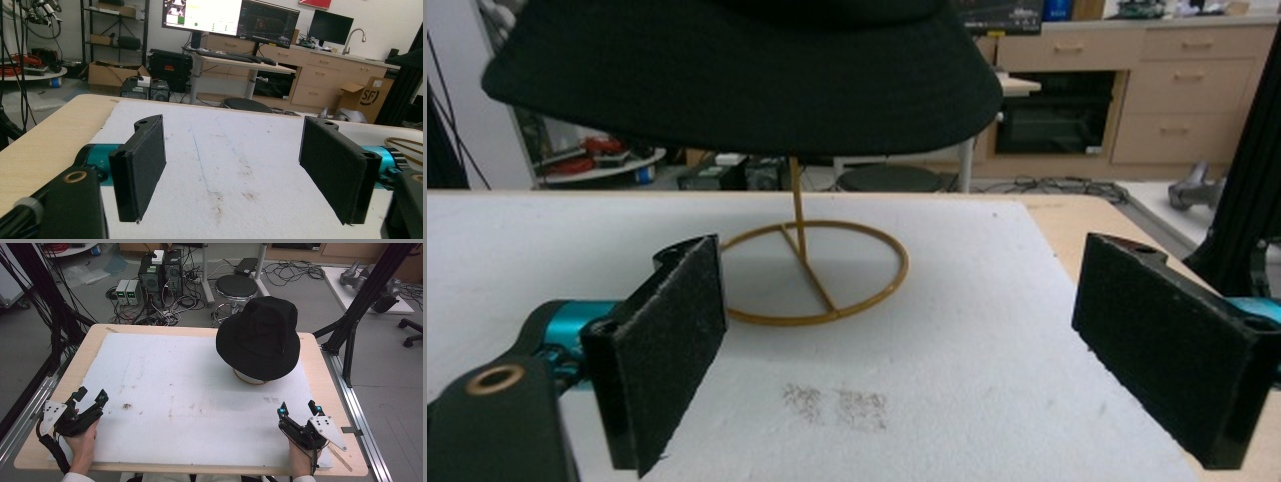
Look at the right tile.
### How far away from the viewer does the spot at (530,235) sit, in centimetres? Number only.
39.2

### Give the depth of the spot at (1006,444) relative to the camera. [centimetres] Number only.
18.1

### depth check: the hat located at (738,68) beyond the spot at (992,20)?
No

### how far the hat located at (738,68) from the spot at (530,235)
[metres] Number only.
0.338

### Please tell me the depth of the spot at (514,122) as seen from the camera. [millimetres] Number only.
2214

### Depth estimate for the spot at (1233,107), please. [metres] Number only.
2.286

